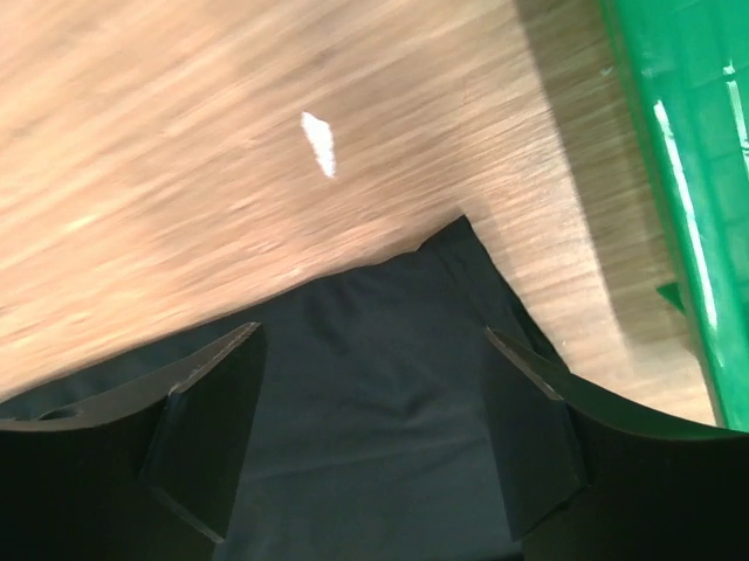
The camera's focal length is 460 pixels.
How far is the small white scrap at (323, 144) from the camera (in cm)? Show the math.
Actual size ≈ 2.6 cm
Edges: (310, 114), (335, 170)
Size in pixels = √((335 − 310)² + (170 − 114)²) = 61 px
Depth = focal length × actual size ÷ size in pixels = 460 × 2.6 ÷ 61 = 19.6 cm
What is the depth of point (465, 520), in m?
0.251
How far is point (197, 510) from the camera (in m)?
0.094
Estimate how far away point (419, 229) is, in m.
0.205
